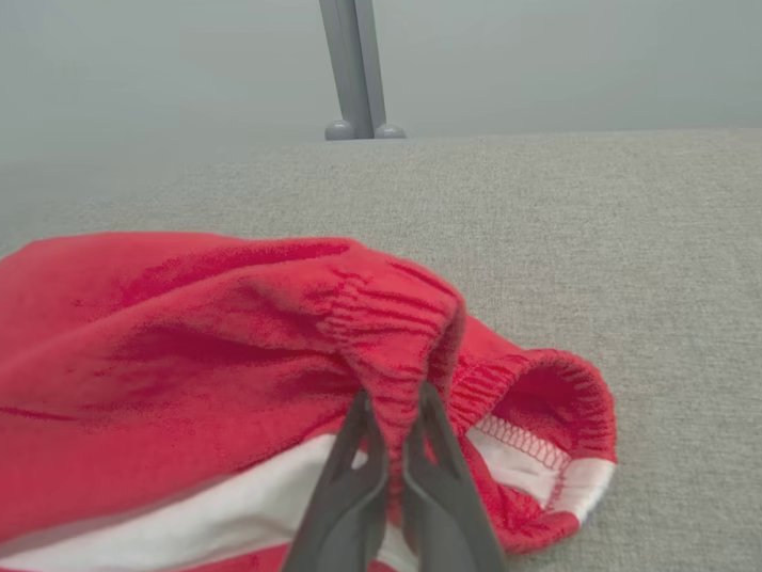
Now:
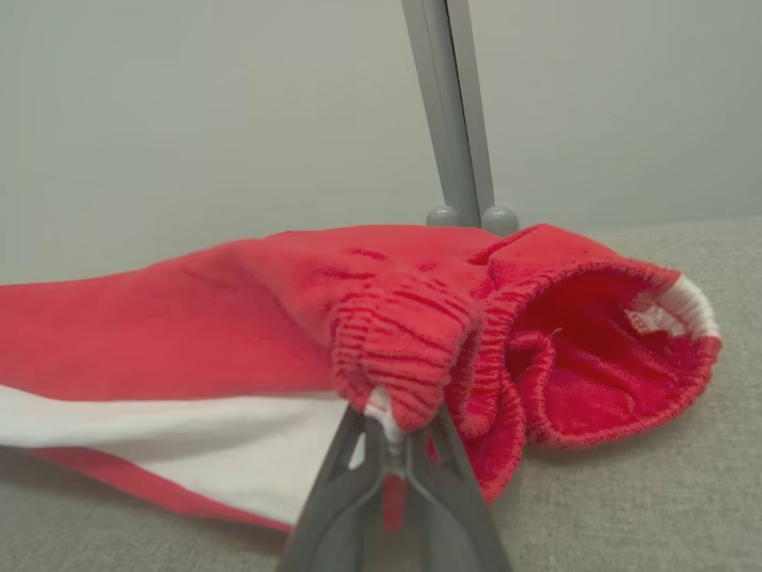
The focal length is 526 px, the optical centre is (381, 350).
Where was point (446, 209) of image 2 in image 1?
[344, 124]
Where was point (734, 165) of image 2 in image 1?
[582, 103]
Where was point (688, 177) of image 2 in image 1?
[546, 111]
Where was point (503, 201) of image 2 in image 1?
[393, 120]
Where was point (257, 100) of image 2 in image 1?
out of view
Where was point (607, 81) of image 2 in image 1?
[482, 16]
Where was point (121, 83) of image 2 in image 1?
out of view
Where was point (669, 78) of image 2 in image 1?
[532, 19]
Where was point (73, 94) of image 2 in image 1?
out of view
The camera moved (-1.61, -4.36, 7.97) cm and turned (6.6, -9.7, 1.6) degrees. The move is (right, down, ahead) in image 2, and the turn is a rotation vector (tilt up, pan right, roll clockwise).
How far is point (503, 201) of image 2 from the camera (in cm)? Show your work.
In image 1: (393, 120)
Lens distortion: small
Corrected for the turn = (393, 120) rotated by (-6.6, 9.7, -1.6) degrees = (475, 184)
Shift in x = 475 - 503 = -28 px
Pixels from centre = 475 - 381 = 94 px
Depth = (focal length × move right - pixels from centre × move ahead) / shift = (526 × (-1.61) - 94 × 7.97) / (-28) = (-846.86 - 749.18) / (-28) = -1596.04 / (-28) = 57.0 cm
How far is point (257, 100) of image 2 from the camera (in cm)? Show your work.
In image 1: out of view, so can't triangulate
Depth ≈ 58.1 cm
